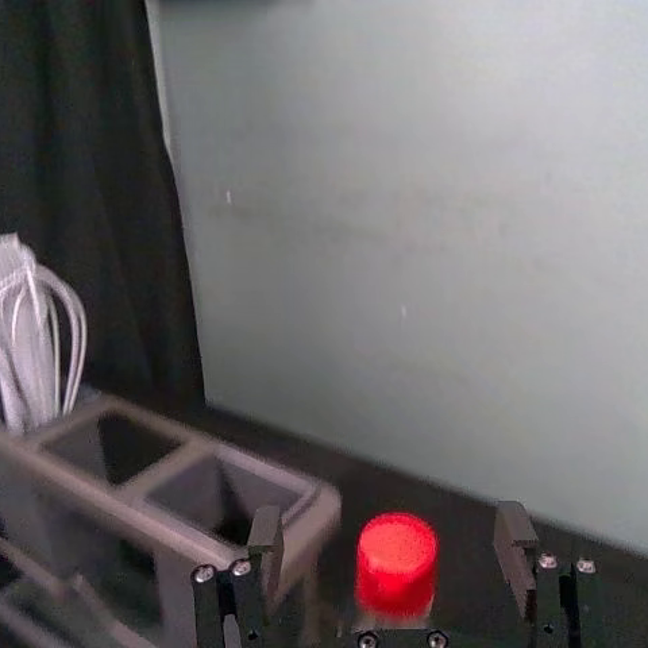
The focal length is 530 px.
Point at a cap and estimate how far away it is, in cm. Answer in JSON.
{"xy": [394, 564], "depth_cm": 18.5}
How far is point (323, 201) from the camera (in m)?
0.786
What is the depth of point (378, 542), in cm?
19.3
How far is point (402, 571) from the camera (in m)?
0.182
